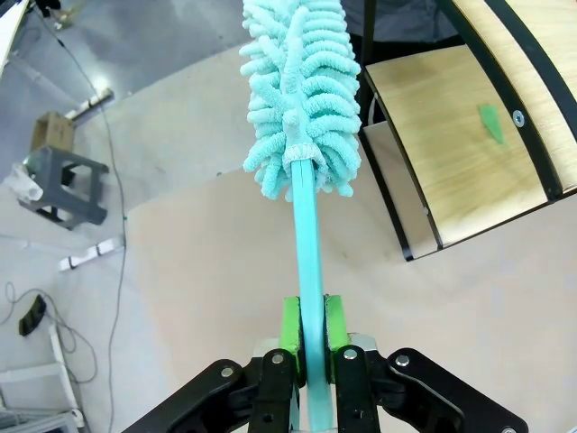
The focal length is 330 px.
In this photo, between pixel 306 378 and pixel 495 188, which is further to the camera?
pixel 495 188

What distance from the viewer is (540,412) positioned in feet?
1.119

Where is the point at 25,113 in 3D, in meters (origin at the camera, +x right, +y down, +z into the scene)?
(-2.039, -0.834, 1.800)

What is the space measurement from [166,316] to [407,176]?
41.1cm

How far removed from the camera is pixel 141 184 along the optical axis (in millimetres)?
1534

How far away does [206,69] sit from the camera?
161.3cm

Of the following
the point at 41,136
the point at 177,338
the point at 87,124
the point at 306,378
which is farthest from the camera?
the point at 87,124

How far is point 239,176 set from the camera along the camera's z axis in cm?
48.4

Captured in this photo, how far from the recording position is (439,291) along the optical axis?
1.344 ft

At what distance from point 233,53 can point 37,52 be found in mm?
2161

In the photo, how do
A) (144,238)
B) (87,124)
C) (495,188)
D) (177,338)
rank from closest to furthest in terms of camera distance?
(495,188), (177,338), (144,238), (87,124)

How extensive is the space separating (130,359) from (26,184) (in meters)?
0.941

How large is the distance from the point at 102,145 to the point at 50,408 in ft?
5.284

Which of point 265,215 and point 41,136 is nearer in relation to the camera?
point 265,215

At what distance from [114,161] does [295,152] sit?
1.791 meters

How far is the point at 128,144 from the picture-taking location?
160.8cm

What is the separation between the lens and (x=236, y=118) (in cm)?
151.1

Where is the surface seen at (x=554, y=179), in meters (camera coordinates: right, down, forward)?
(0.106, -0.017, 0.101)

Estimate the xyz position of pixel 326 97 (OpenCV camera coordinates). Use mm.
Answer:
(15, -53, 133)

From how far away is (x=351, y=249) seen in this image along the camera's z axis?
1.440 ft

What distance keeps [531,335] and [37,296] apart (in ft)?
7.132

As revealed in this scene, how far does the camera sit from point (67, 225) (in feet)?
4.949

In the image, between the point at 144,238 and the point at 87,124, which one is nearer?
the point at 144,238
